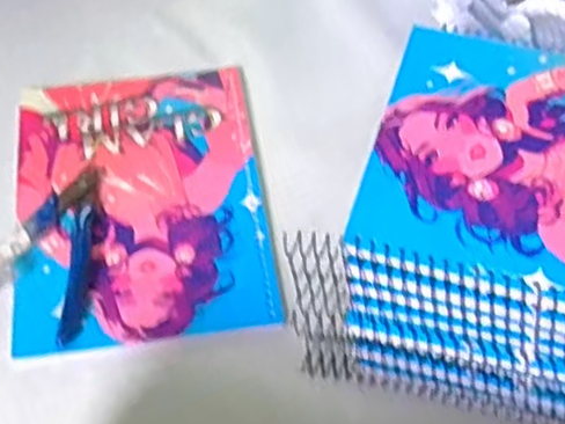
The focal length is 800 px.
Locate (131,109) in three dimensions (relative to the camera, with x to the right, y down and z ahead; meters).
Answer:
(-0.099, -0.067, 0.523)

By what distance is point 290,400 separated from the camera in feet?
1.33

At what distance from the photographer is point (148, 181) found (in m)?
0.49

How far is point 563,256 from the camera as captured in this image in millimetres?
343

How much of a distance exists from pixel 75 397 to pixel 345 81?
271 mm

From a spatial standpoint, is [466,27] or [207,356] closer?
[207,356]

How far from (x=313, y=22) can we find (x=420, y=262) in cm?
29.2

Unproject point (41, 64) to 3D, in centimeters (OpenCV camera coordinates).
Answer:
(-17.1, -10.5, 56.4)

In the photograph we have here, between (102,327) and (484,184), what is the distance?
0.21m

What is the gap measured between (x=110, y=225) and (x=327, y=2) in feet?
0.80

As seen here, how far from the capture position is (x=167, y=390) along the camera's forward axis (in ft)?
1.35

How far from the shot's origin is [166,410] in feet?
1.33

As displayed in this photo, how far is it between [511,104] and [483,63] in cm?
3.0

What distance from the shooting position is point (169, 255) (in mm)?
458

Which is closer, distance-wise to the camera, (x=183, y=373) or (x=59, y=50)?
(x=183, y=373)

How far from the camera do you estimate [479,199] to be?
0.36m

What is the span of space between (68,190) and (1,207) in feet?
0.16

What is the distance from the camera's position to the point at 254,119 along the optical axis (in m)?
0.53

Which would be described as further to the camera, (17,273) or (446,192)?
(17,273)

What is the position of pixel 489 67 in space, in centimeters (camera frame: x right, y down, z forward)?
(10.5, -7.3, 40.9)

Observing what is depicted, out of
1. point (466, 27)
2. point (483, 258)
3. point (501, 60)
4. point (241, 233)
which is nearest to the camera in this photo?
point (483, 258)

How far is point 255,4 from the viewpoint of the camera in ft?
1.97

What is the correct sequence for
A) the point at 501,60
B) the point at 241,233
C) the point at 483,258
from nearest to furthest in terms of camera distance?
the point at 483,258, the point at 501,60, the point at 241,233
